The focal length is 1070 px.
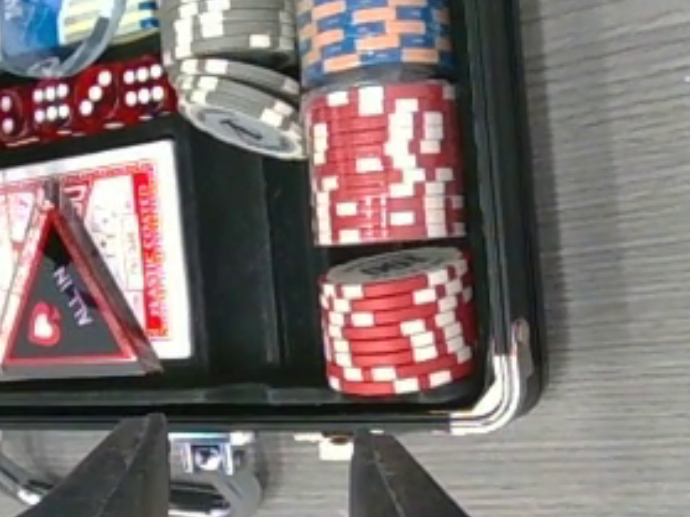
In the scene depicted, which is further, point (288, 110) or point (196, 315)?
point (196, 315)

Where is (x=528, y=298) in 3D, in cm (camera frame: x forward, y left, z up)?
(27.4, -4.6, -1.0)

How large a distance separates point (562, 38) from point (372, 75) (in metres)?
0.056

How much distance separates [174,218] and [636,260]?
5.18 inches

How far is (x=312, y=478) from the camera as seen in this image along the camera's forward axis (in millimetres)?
327

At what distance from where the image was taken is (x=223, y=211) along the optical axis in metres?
0.320

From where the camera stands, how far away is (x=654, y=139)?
27.5 cm

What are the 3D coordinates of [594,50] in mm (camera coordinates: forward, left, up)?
(282, -63, 53)

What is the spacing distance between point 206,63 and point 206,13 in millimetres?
13

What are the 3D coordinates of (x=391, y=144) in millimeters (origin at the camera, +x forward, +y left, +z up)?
(260, -11, 27)

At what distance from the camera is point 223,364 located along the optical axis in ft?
1.037

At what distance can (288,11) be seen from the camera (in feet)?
0.949

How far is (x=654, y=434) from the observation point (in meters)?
0.277

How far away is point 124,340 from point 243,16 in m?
0.101

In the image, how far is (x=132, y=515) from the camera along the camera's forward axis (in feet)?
0.360

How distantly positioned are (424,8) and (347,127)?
3.4 centimetres

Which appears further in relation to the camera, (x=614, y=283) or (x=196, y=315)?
(x=196, y=315)

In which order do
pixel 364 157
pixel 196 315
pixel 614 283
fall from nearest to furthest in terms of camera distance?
1. pixel 364 157
2. pixel 614 283
3. pixel 196 315

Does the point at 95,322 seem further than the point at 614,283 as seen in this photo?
Yes

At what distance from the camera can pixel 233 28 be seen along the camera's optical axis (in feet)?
0.928

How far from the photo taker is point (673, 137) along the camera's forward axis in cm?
27.3

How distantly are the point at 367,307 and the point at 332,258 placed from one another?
0.035 meters

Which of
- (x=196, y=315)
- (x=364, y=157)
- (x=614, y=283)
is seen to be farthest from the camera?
(x=196, y=315)
